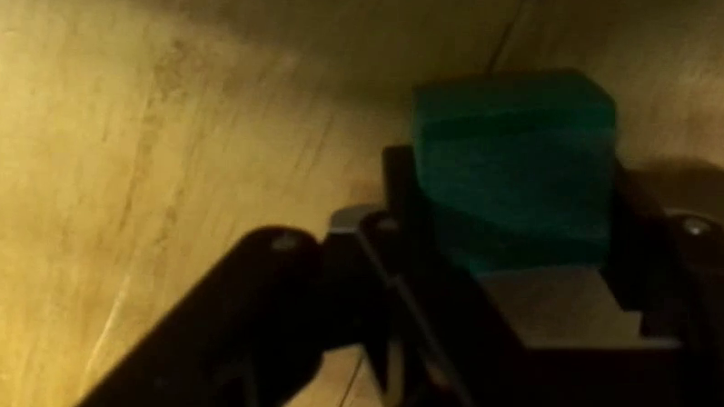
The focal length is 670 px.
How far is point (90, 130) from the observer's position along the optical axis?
18.6 cm

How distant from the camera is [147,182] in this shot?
0.192 m

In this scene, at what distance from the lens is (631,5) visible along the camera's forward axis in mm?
165

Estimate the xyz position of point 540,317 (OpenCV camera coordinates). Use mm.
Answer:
(51, 32, 191)

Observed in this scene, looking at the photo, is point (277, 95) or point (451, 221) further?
point (277, 95)

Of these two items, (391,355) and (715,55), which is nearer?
(391,355)

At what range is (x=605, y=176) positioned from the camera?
138mm

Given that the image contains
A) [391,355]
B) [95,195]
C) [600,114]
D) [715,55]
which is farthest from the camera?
[95,195]

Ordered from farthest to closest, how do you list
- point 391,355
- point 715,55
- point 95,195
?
1. point 95,195
2. point 715,55
3. point 391,355

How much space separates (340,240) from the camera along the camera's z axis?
0.428 feet

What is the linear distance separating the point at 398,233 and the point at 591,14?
0.087 metres

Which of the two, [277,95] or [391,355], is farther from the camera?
[277,95]

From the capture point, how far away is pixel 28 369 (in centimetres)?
21.9

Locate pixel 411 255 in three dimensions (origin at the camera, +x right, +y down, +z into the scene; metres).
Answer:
(0.009, 0.009, 0.115)

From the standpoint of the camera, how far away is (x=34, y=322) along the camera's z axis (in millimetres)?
212

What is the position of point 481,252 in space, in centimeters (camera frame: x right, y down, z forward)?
(2.6, 1.0, 14.5)

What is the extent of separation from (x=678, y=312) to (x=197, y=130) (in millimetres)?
130

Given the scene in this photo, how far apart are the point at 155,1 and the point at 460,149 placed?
9.1cm

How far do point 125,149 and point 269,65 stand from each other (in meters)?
0.048

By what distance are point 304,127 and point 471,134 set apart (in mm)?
61

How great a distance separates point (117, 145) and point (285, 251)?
3.71 inches

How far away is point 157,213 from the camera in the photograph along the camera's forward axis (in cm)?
19.5

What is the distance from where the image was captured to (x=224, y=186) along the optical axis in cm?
19.1
